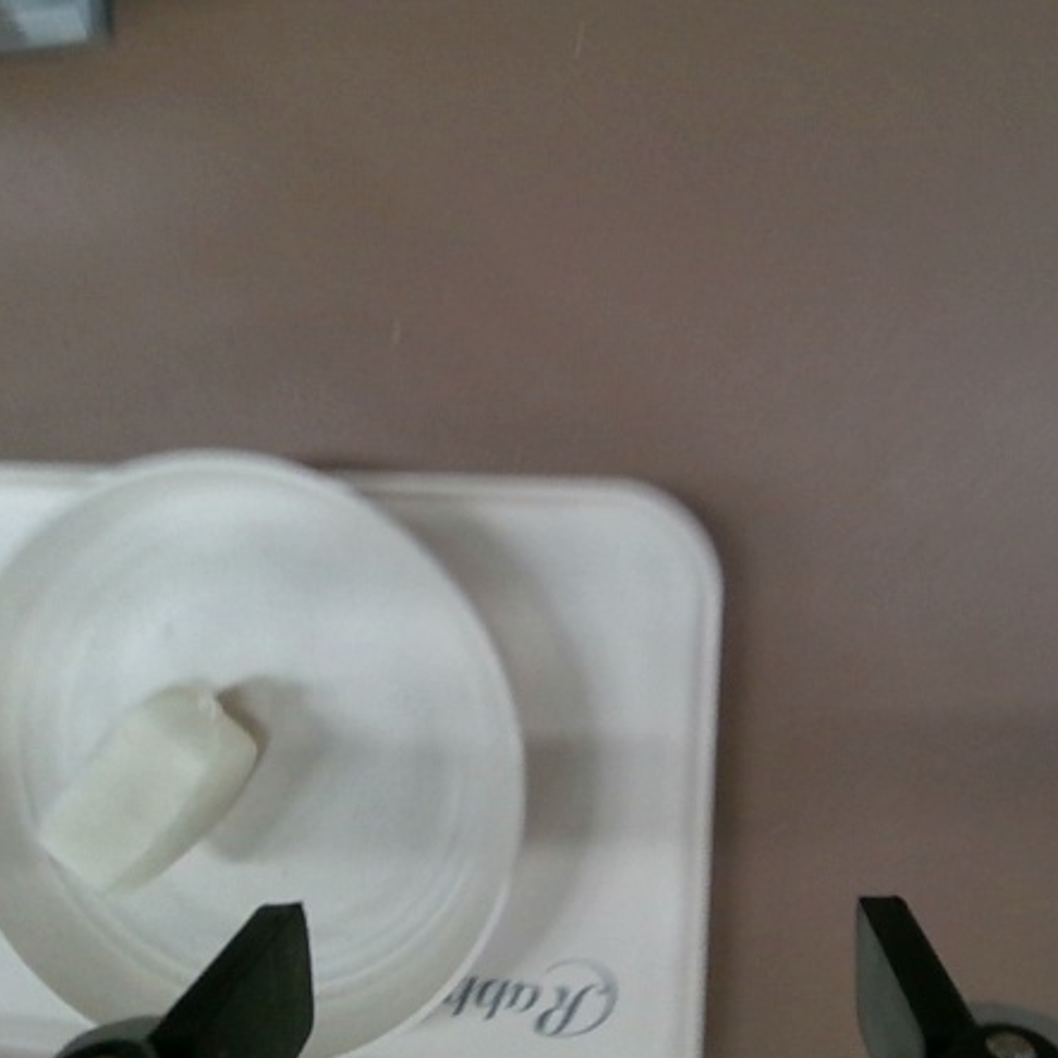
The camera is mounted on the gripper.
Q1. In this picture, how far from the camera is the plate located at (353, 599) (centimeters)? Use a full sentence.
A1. From the lens, the plate located at (353, 599) is about 30.5 cm away.

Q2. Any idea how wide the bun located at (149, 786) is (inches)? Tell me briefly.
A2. The bun located at (149, 786) is roughly 1.6 in across.

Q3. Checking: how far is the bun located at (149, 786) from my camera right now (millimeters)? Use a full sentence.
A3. The camera sees the bun located at (149, 786) at a depth of 275 mm.

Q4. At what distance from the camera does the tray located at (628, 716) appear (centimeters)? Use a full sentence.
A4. Along the camera's viewing axis, the tray located at (628, 716) is 29.6 cm out.

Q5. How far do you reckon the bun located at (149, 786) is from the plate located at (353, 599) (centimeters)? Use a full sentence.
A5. The actual distance between the bun located at (149, 786) and the plate located at (353, 599) is close to 8.2 cm.

